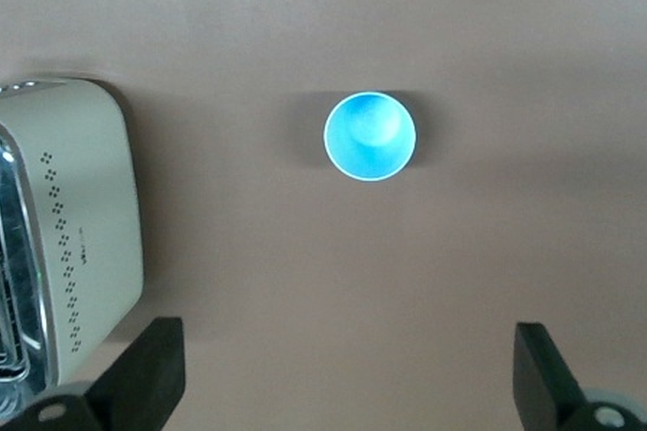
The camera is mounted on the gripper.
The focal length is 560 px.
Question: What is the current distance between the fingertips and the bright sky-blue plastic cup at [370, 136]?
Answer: 396 mm

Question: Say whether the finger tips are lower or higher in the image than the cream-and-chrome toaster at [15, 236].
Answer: lower

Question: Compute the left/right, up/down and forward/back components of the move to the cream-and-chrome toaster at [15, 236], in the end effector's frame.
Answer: left by 258 mm, down by 28 mm, forward by 235 mm

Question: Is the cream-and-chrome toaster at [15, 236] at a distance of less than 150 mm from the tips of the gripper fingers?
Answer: no

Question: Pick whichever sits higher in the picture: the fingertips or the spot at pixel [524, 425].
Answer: the fingertips

